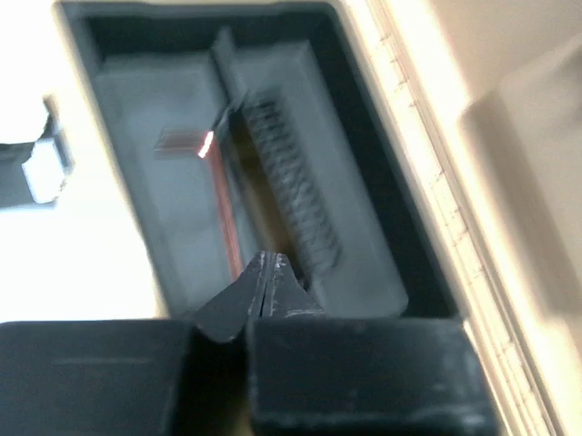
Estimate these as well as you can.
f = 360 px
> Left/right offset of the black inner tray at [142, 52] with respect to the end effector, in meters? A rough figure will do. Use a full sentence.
For the fingers to line up with the black inner tray at [142, 52], the hand should shift 0.09 meters to the left.
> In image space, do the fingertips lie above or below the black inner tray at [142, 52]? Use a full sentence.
In the picture, the fingertips are below the black inner tray at [142, 52].
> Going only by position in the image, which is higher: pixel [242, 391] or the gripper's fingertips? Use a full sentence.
The gripper's fingertips are higher in the image.
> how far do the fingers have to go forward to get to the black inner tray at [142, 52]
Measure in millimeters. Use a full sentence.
Along where the gripper points, the separation between its tips and the black inner tray at [142, 52] is 164 millimeters.
